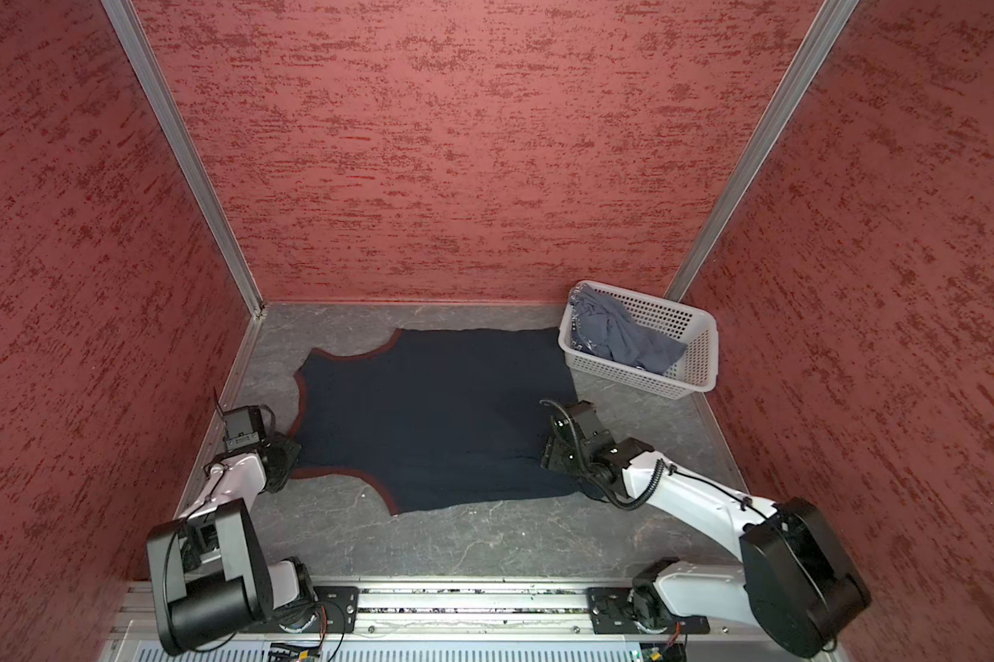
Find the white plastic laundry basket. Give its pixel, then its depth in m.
(640, 340), 1.093 m
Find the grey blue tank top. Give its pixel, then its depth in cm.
(600, 325), 103.7 cm
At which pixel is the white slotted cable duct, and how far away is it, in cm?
(231, 658), 71.1 cm
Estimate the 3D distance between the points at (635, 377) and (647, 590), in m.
0.475
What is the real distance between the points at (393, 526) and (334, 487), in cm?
15.0
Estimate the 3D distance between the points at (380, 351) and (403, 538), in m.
0.462
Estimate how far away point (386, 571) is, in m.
0.795
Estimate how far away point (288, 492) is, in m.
0.889
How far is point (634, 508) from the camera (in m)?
0.552
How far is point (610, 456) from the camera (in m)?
0.640
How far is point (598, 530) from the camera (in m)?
0.852
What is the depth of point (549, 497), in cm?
88.6
